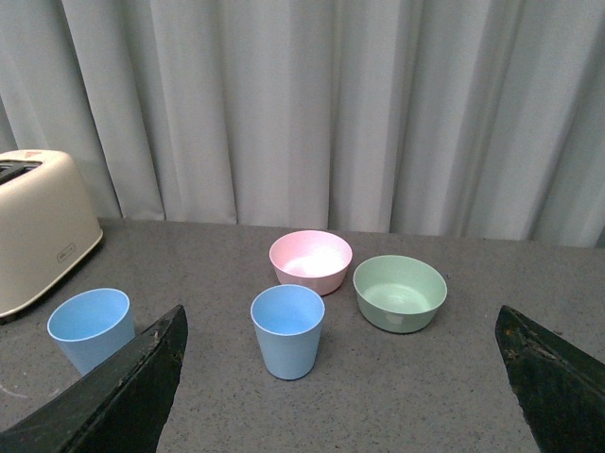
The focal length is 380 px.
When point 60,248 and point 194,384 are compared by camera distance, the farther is point 60,248.
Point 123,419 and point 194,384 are 37.1 centimetres apart.
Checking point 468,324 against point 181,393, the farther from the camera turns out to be point 468,324.
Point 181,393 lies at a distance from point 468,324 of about 35.9 centimetres.
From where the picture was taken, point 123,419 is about 7.0 centimetres away.
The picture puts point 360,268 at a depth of 51.5 centimetres.
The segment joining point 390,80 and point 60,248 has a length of 54.5 centimetres.
